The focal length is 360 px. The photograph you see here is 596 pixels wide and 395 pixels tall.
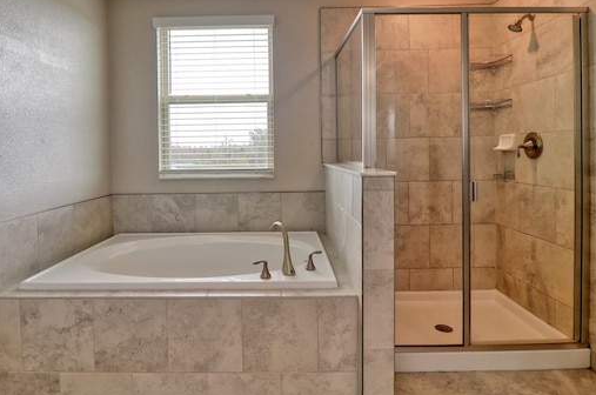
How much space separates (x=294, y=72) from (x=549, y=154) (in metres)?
1.70

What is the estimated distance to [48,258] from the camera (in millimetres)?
1892

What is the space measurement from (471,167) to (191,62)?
2.05 metres

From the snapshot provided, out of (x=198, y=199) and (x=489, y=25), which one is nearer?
(x=489, y=25)

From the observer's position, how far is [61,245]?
6.58 ft

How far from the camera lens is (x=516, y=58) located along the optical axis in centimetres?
226

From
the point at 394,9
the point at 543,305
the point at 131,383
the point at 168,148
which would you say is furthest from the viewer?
the point at 168,148

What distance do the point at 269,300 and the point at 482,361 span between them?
4.10 feet

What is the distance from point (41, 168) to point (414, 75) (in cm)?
239

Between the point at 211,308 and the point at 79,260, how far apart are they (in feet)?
3.17

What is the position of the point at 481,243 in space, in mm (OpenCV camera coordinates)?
(1218, 304, 2477)

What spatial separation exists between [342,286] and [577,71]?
5.56ft

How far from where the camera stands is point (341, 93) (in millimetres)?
2466

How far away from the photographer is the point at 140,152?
2.63 metres

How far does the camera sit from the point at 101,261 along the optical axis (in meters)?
2.11

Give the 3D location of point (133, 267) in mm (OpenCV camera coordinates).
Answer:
(-1080, 454, 2302)

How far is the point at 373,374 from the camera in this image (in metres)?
1.55

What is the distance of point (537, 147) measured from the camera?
2.22 m

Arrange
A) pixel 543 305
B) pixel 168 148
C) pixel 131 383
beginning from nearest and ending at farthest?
pixel 131 383 < pixel 543 305 < pixel 168 148

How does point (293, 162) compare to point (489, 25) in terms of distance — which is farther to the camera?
point (293, 162)

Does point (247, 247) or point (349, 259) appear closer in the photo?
point (349, 259)

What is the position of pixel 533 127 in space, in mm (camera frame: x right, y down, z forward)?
(1426, -431, 2239)

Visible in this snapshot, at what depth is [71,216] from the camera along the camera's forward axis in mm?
2095
